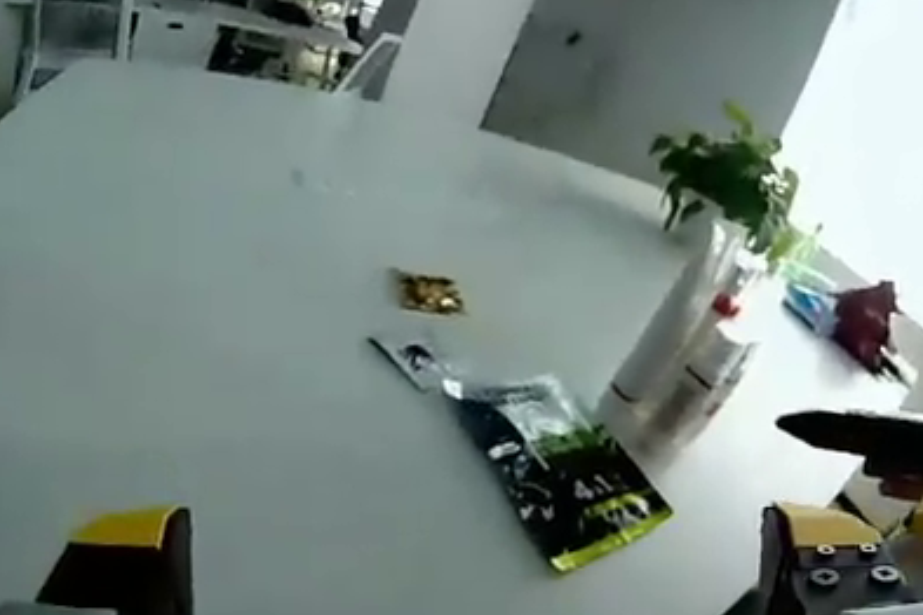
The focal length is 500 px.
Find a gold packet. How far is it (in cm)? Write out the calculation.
Pixel: (426, 292)
Edges: (398, 290), (461, 298)
Apparent size = sqrt((461 - 398)^2 + (298 - 290)^2) = 64 px
Real size ≈ 6.2 cm
Depth = focal length * real size / apparent size = 500 * 6.2 / 64 = 48.4 cm
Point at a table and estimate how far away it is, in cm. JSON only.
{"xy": [137, 313], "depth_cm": 28.8}
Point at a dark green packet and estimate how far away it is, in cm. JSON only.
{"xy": [564, 472], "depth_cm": 31.8}
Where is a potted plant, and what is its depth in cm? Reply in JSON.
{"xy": [731, 172], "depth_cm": 96.1}
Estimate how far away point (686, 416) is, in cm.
34.4
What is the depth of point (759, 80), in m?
2.26
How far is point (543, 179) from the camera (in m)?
1.09
